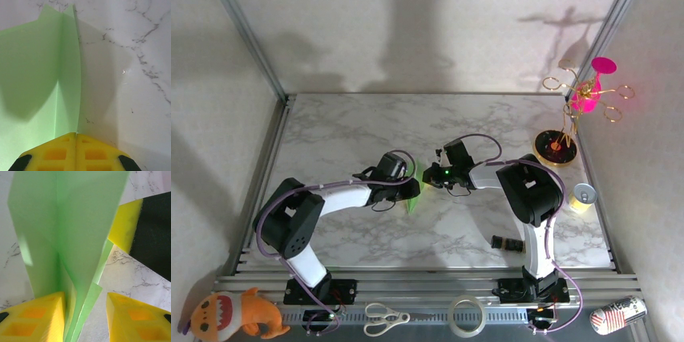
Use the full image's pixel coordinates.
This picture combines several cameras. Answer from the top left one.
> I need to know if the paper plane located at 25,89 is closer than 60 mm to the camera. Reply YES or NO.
NO
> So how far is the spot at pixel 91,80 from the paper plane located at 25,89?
roughly 45 mm
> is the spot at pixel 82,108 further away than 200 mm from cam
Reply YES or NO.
NO
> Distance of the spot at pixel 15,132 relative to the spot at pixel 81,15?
roughly 91 mm
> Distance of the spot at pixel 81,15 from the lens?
roughly 86 mm
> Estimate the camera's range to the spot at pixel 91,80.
roughly 85 mm
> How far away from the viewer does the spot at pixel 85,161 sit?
roughly 59 mm
